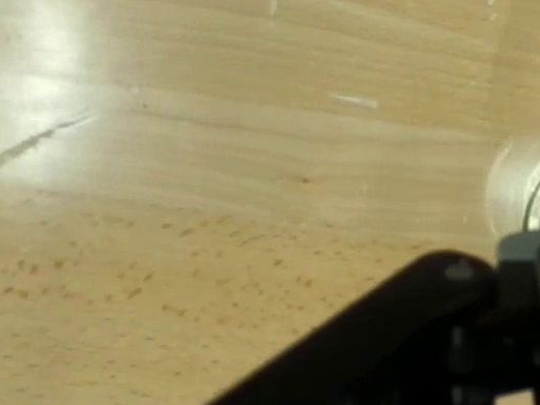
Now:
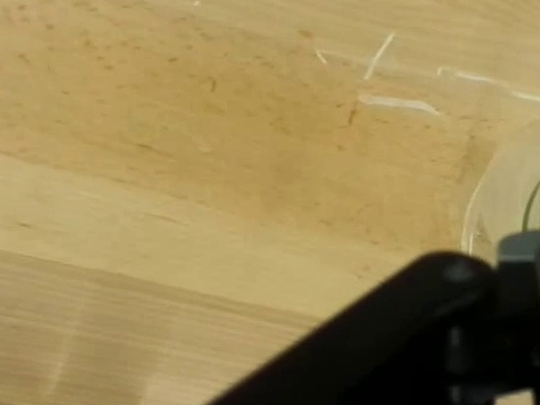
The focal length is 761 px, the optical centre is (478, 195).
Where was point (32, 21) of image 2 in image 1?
hidden
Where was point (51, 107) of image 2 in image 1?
hidden
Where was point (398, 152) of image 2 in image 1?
out of view
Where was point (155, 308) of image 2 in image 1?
out of view
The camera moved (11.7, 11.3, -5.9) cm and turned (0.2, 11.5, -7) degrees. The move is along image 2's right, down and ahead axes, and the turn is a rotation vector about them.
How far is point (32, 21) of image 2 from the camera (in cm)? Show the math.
Match in image 1: hidden, so can't triangulate
Depth ≈ 34.1 cm
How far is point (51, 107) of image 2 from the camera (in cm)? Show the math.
Match in image 1: hidden, so can't triangulate
Depth ≈ 34.8 cm
